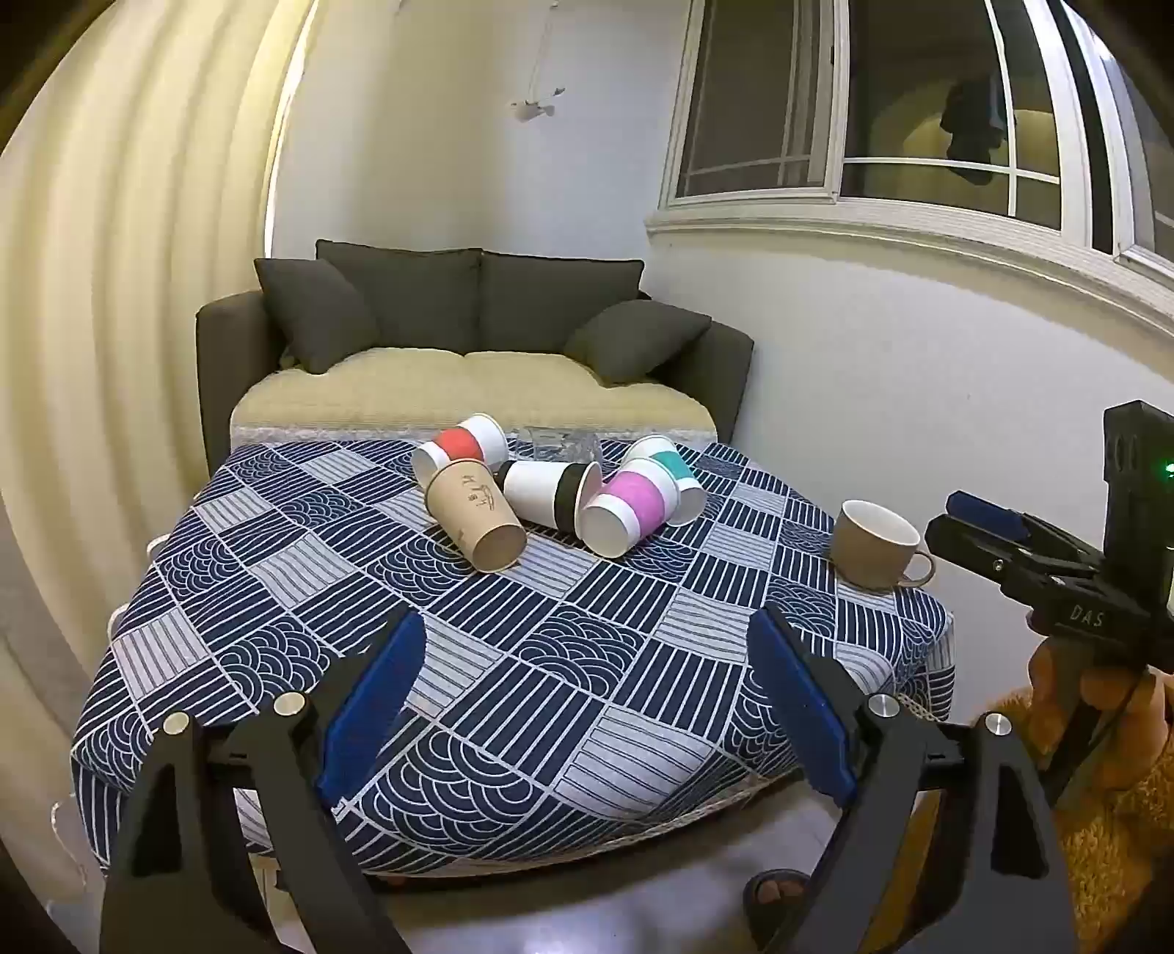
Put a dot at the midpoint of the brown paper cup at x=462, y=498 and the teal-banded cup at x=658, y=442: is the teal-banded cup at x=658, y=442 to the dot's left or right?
right
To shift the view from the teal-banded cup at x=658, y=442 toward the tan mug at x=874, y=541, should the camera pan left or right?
right
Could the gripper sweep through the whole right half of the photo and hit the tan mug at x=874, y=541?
yes
